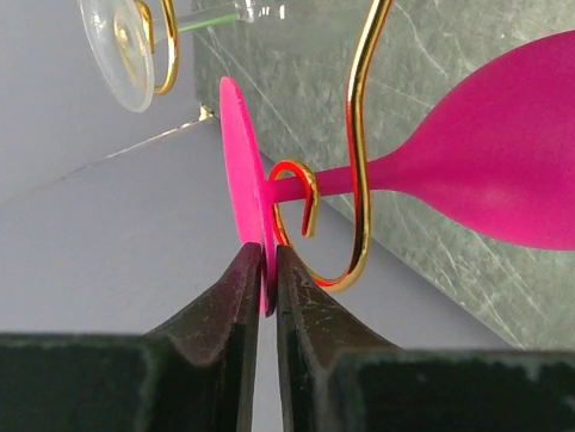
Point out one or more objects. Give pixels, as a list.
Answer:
- clear glass [118, 36]
- pink wine glass [536, 167]

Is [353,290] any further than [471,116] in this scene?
Yes

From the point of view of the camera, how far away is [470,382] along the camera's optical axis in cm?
3.3

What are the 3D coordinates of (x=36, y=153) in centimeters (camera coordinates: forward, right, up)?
(60.5, -33.5, 8.3)

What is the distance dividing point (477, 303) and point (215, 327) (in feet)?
1.538

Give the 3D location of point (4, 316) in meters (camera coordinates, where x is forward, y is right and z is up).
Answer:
(0.492, -0.304, -0.108)

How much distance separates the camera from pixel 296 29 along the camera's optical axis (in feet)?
0.868

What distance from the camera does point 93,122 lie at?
0.640m

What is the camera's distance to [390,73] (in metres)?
0.445

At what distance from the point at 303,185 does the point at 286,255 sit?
0.087ft

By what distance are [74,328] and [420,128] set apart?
0.452 m

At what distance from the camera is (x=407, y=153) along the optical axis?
0.513ft

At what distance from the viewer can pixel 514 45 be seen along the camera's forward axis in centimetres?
35.1

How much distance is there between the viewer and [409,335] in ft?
1.706

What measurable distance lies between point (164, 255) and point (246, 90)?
24.9cm

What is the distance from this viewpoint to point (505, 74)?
151 millimetres

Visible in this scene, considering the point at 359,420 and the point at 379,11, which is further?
the point at 379,11

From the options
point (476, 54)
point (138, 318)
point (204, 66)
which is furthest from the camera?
point (204, 66)
